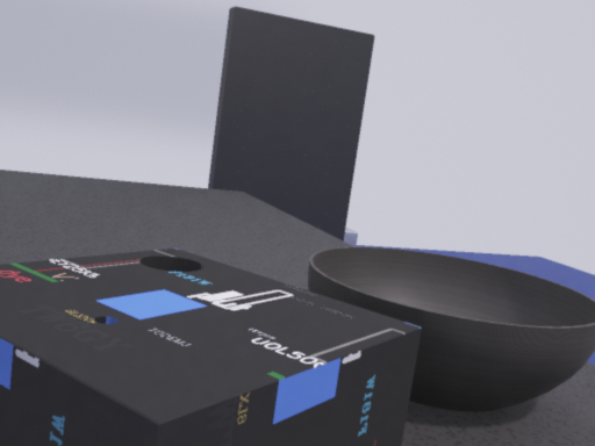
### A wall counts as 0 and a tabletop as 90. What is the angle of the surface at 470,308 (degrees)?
32

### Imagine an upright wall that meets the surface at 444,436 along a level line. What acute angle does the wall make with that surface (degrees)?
90

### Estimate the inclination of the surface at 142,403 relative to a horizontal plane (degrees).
0

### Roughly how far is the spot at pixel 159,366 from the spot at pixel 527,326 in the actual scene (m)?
0.20

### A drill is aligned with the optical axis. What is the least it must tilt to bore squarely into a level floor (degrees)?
81

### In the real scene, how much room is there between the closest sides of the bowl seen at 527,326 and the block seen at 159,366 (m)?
0.04

